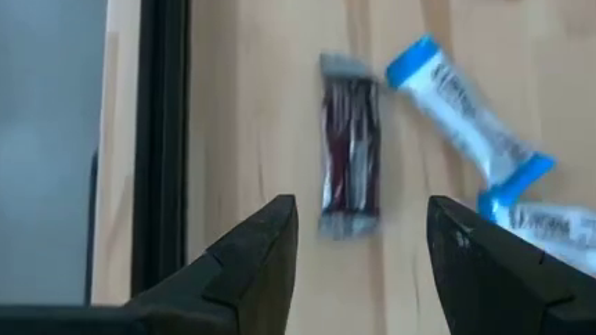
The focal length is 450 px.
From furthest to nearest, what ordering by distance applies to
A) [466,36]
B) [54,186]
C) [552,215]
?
[54,186] → [466,36] → [552,215]

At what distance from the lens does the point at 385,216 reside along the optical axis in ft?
0.726

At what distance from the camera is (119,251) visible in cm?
22.2

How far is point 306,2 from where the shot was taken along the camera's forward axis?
23.6 cm

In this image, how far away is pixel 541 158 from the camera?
0.210m

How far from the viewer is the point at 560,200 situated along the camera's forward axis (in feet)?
0.719

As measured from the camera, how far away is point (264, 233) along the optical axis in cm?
8.3

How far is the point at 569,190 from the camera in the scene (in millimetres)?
220

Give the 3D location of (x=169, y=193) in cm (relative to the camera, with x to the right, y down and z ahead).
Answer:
(-5.8, 1.1, 20.8)

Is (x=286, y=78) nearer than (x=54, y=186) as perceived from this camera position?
Yes

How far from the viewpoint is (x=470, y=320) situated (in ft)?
0.266

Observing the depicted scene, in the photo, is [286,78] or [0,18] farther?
[0,18]

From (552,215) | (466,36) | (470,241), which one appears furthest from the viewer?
(466,36)

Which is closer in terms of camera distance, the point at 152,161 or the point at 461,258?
the point at 461,258

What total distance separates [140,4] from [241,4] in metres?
0.050

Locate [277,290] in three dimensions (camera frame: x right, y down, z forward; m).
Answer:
(-0.004, 0.022, 0.082)

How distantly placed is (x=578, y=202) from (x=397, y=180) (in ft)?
0.306

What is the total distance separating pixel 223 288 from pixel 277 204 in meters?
0.036

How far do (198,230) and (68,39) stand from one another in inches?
44.56

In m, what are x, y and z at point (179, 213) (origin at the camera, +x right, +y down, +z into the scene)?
(-0.055, 0.021, 0.213)

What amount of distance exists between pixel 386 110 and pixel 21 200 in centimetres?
112.4

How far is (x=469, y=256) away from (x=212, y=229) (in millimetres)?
161

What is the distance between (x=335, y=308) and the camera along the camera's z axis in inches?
8.54
